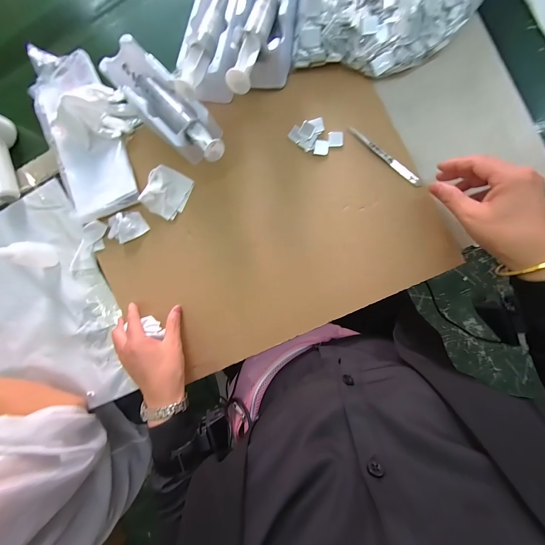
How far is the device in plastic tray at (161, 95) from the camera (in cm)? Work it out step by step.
Edge pixels: (114, 55), (218, 160)
Physical size across the line of sight ≈ 21.6 cm
Apparent size = √((218 - 114)² + (160 - 55)²) = 148 px
Focal length ≈ 260 px
Distance = focal length · physical size / apparent size = 260 · 21.6 / 148 = 37.9 cm
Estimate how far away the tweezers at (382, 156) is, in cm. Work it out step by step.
Edge pixels: (349, 128), (421, 186)
Physical size across the line of sight ≈ 13.2 cm
Apparent size = √((421 - 349)² + (186 - 128)²) = 92 px
Distance = focal length · physical size / apparent size = 260 · 13.2 / 92 = 37.3 cm
